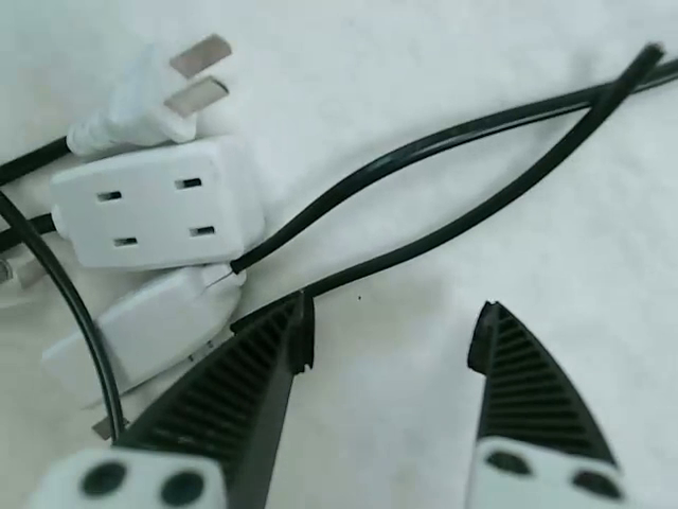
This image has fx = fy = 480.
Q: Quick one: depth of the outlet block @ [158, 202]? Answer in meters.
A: 0.129 meters.
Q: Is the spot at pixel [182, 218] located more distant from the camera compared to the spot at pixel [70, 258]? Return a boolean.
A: False
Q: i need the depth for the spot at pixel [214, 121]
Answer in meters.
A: 0.135 meters.
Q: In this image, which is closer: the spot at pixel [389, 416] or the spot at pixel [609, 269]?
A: The spot at pixel [609, 269].
